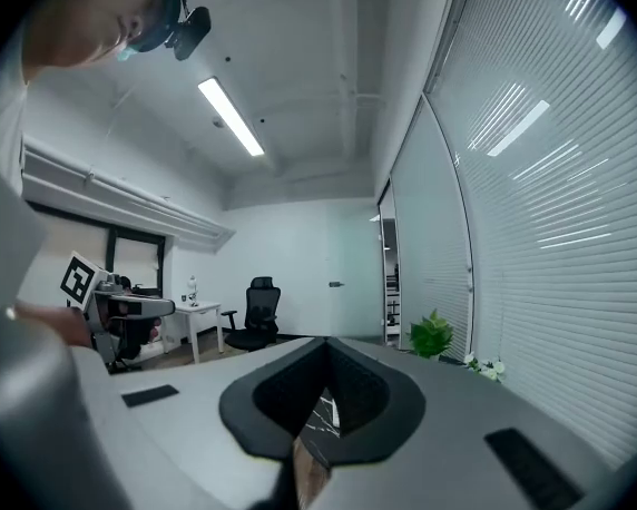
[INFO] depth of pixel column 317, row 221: 297.8cm.
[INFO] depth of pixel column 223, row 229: 305.4cm.
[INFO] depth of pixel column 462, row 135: 56.8cm.
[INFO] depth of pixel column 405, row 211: 150.3cm.
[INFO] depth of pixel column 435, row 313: 57.6cm.
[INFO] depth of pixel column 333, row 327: 265.6cm.
